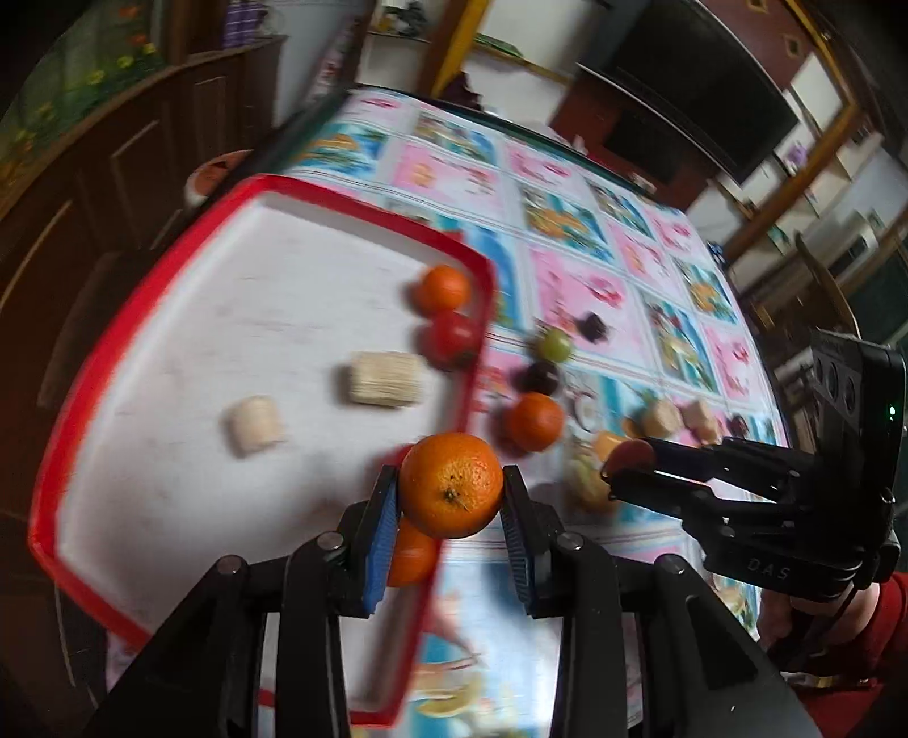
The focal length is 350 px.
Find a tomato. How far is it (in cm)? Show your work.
Position in the image: (452, 336)
Opposite edges: (438, 367), (464, 316)
Apparent span = sqrt((464 - 438)**2 + (367 - 316)**2) = 57 px
Actual span ~ 3.5 cm
Depth = focal length * actual span / apparent span = 350 * 3.5 / 57 = 21.5 cm
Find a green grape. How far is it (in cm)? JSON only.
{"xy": [556, 347], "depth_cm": 24.0}
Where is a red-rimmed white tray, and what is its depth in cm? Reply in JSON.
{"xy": [294, 275], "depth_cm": 20.8}
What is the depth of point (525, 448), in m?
0.201
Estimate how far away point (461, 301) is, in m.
0.224
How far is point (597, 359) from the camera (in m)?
0.279
